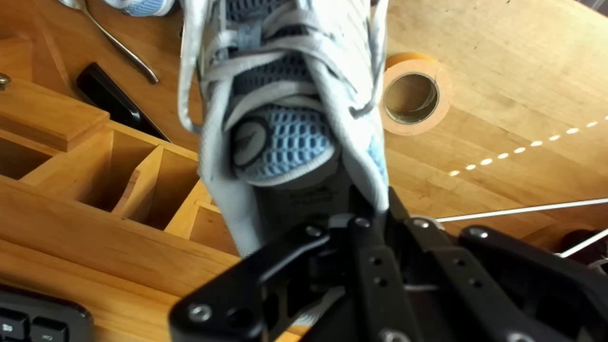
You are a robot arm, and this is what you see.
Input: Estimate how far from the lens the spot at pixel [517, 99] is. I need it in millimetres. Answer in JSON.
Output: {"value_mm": 556}
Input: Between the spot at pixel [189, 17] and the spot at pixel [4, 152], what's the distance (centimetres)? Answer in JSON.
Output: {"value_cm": 39.0}
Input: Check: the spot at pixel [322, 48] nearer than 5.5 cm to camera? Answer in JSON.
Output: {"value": false}
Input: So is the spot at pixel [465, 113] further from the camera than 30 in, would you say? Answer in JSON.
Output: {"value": false}
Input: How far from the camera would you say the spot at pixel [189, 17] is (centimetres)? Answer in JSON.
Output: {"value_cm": 12.3}
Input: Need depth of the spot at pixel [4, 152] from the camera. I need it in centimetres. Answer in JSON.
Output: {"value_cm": 38.2}
